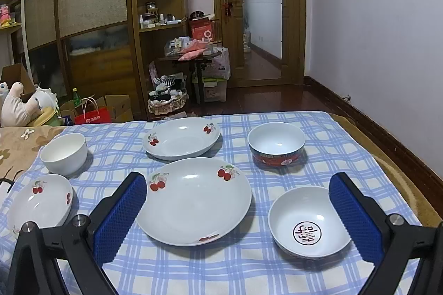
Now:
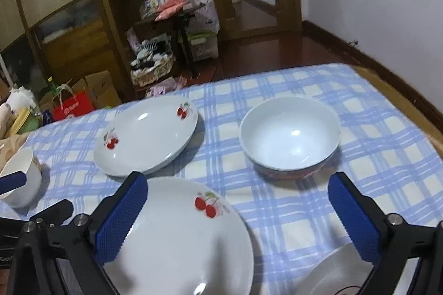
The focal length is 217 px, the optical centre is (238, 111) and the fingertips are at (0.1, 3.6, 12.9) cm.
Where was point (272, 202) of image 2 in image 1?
[262, 176]
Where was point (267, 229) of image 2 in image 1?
[259, 189]
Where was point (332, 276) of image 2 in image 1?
[295, 212]
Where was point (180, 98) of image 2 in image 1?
[206, 120]
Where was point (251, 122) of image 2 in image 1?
[254, 134]
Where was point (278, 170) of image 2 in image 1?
[268, 154]
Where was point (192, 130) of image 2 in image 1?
[215, 140]
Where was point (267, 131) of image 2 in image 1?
[263, 139]
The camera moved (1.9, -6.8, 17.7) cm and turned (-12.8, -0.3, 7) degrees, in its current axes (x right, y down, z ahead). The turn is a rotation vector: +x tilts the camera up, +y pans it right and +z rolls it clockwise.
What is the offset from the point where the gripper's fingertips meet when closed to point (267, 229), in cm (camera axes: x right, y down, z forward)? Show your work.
In image 1: (259, 189)
Lens distortion: too large to triangulate
Depth by eye ≈ 18.3 cm
Right of the camera ≈ 2.8 cm
Down from the camera ≈ 11.2 cm
Offset = (right, down, depth) − fingertips = (2.8, 11.2, 18.3) − (0.1, 3.6, 12.9) = (2.7, 7.6, 5.4) cm
Between the fingers? no
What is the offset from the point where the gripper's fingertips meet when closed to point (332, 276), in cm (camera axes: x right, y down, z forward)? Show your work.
In image 1: (295, 212)
Lens distortion: too large to triangulate
Depth by eye ≈ 12.6 cm
Right of the camera ≈ 7.7 cm
Down from the camera ≈ 13.6 cm
Offset = (right, down, depth) − fingertips = (7.7, 13.6, 12.6) − (0.1, 3.6, 12.9) = (7.6, 10.0, -0.3) cm
Between the fingers? no
